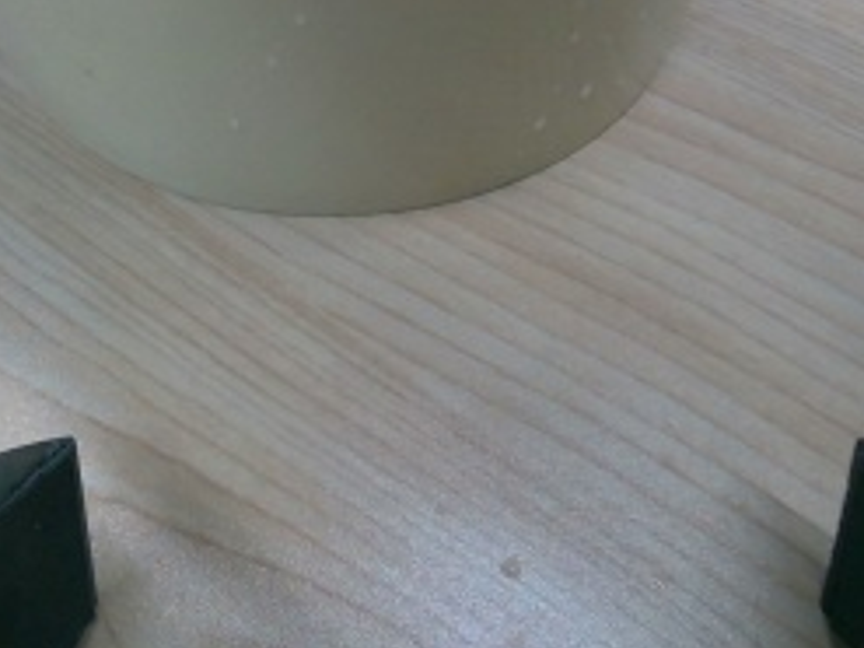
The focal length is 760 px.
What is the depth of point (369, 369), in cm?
11.3
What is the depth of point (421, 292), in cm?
11.9
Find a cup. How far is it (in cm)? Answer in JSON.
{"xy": [313, 106], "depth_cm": 10.5}
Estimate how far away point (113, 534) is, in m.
0.102
